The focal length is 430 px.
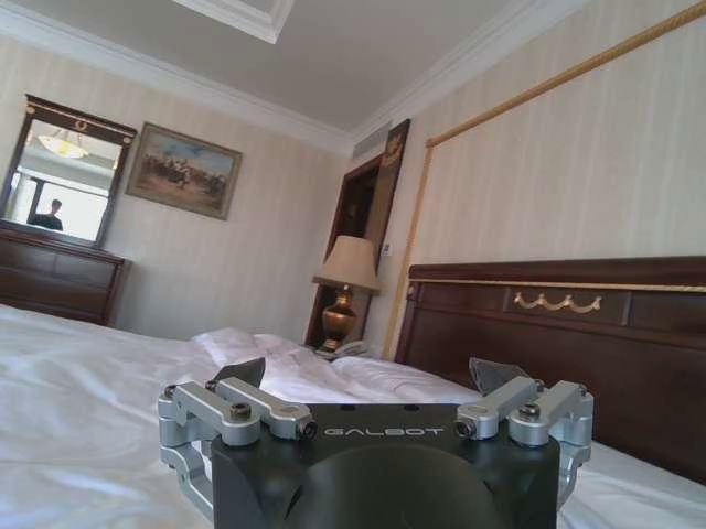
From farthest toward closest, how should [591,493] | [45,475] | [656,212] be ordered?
[656,212] > [591,493] > [45,475]

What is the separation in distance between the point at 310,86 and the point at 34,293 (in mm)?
2433

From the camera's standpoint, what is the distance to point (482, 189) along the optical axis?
6.808 ft

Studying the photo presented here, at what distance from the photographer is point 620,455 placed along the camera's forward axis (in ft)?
3.238

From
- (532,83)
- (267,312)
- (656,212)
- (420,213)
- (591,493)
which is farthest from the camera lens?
(267,312)

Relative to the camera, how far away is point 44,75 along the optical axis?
3233mm

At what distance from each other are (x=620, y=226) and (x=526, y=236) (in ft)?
1.302

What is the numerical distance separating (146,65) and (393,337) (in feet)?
9.726

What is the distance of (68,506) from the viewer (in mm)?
429

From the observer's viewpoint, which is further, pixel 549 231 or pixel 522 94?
pixel 522 94

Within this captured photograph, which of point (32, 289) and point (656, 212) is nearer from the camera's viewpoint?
point (656, 212)

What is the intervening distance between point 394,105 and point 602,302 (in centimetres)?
245.0

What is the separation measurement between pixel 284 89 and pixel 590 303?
2.987 m

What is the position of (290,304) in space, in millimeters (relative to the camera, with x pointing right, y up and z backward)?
(-517, -343, -3927)

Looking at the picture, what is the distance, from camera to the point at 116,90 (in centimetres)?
341.3

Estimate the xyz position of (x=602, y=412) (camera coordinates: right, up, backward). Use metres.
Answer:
(0.732, -0.419, -1.230)

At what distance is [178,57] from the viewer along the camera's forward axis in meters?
3.364

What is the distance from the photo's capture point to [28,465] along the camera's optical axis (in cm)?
50.7

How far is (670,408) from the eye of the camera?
1.078m

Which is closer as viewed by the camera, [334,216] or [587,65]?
[587,65]

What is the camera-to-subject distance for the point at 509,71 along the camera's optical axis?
2.110m

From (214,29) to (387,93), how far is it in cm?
128.2

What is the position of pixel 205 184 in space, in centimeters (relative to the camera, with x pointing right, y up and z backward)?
(-120.1, 69.8, -365.5)
